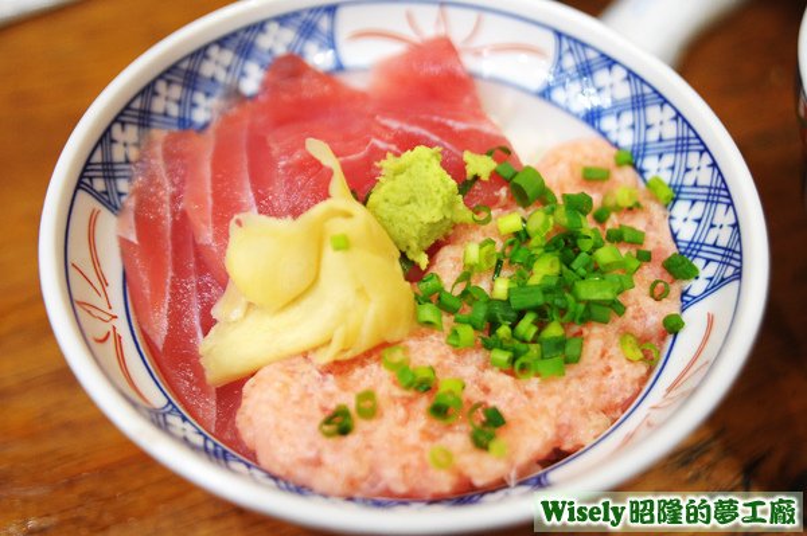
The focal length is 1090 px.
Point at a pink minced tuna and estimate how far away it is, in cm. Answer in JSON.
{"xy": [406, 411], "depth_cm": 20.6}
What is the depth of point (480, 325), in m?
0.218
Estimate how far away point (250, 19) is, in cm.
26.6
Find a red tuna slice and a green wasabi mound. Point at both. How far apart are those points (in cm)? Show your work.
Red tuna slice: pixel (167, 272), depth ≈ 23.2 cm
Green wasabi mound: pixel (417, 202), depth ≈ 23.0 cm
Gap in the image plane ≈ 5.5 cm
Depth gap = 23.2 - 23.0 = 0.2 cm
Distance = √(gap in the image plane² + depth gap²) = √(5.5² + 0.2²) = 5.5 cm
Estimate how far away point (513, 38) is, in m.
0.273
